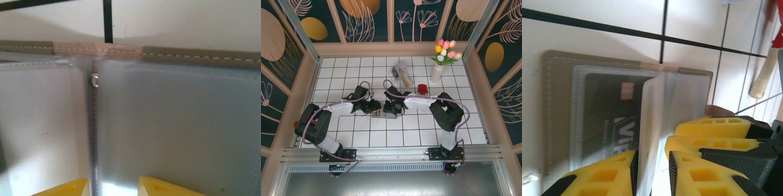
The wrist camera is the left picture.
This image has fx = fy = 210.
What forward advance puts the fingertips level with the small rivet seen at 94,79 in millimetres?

16 millimetres

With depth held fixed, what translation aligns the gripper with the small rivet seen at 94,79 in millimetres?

8 millimetres to the left, then 45 millimetres up

